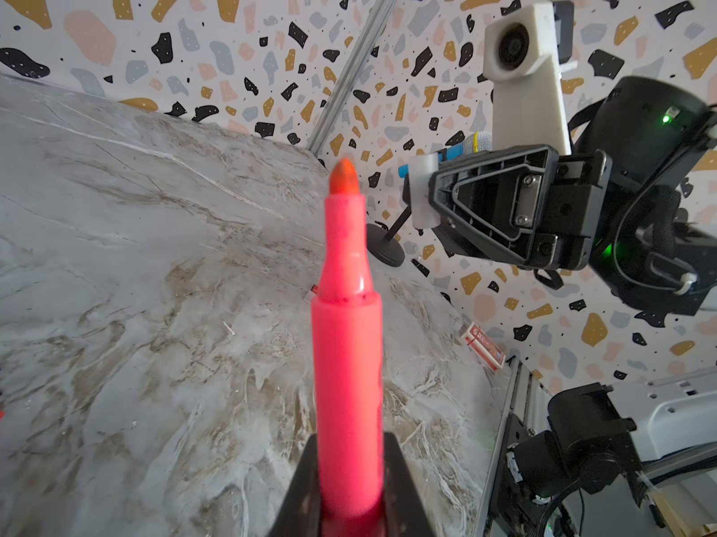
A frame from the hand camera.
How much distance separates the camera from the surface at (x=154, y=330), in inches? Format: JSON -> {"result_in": 10.3}
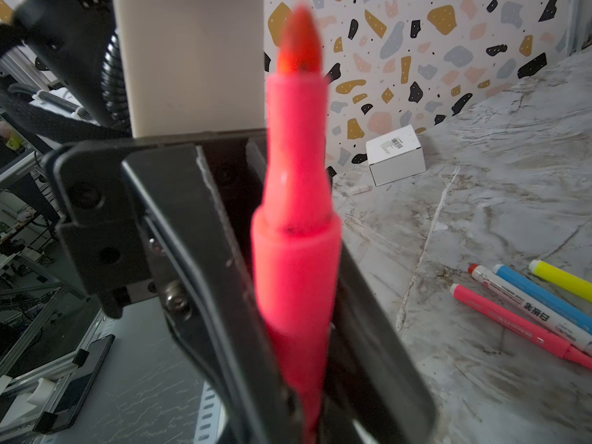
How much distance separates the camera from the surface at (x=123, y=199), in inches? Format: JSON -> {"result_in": 3.0}
